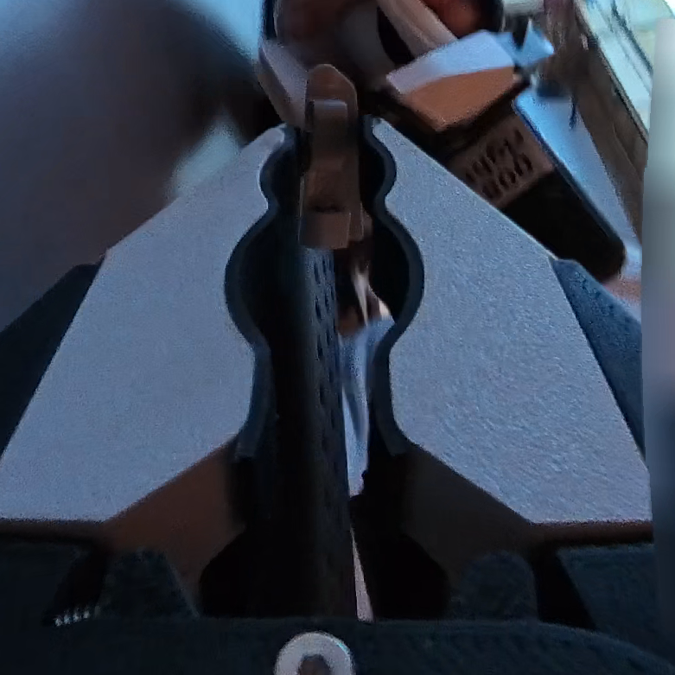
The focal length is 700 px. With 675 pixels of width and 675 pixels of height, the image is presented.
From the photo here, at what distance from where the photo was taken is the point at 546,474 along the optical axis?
72mm

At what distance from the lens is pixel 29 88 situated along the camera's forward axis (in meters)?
0.122

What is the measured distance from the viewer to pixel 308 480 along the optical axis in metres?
0.266

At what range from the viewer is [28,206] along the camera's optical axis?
0.121 meters

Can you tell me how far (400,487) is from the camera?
7.7cm

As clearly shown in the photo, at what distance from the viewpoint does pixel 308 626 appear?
0.193 ft

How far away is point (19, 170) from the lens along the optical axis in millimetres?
118

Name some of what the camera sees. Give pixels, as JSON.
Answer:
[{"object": "small grey studded beam", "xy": [316, 172]}]

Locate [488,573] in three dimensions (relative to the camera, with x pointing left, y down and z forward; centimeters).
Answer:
(-1.3, 1.9, 6.5)

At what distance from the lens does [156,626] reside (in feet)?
0.193
